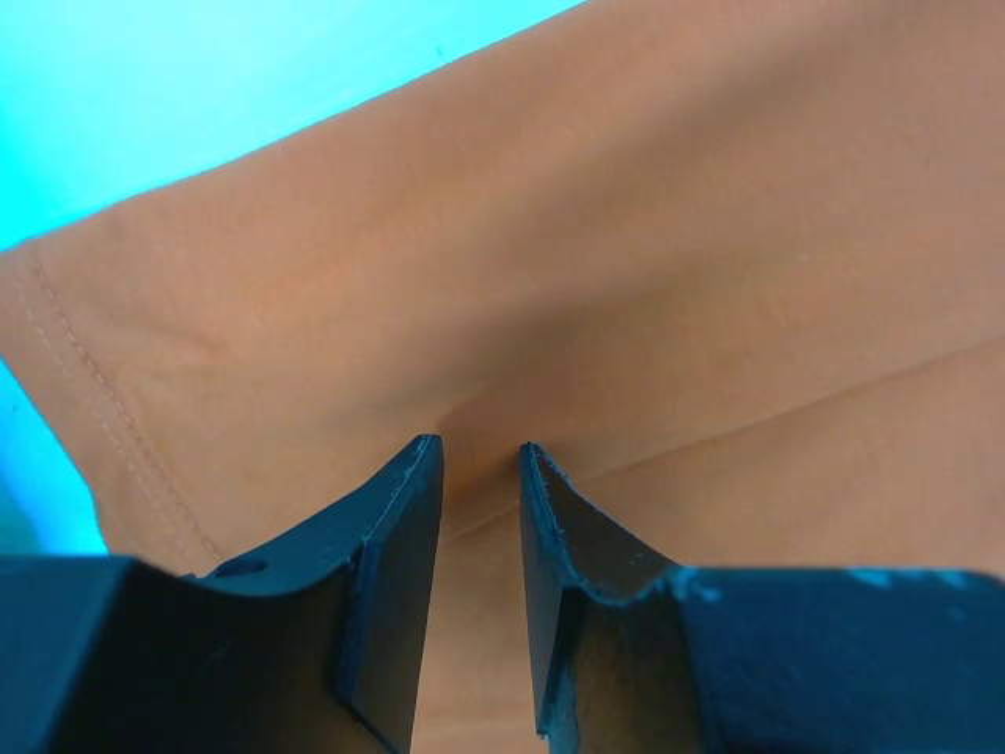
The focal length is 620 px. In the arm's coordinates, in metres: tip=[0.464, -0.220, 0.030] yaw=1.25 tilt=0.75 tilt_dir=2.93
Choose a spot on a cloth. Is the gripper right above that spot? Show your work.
Cloth: at (676, 242)
Going straight down, the gripper lands at: (483, 447)
Error right in the image ≈ 0.046 m
Error up in the image ≈ 0.050 m
Image right, in the arm's axes = (cos(yaw), sin(yaw)) = (cos(1.25), sin(1.25)) = (0.315, 0.949)
Image up, in the arm's axes = (-sin(yaw), cos(yaw)) = (-0.949, 0.315)
Move = error right × image right + error up × image up = 0.046 × (0.315, 0.949) + 0.050 × (-0.949, 0.315) = (-0.033, 0.059) m
New position = tip + move = (0.464, -0.220) + (-0.033, 0.059) = (0.431, -0.161) m
Length of the move = √((-0.033)² + 0.059²) = 0.068 m
Lined up (within 0.02 m)? 0.068 ≥ 0.02, so no
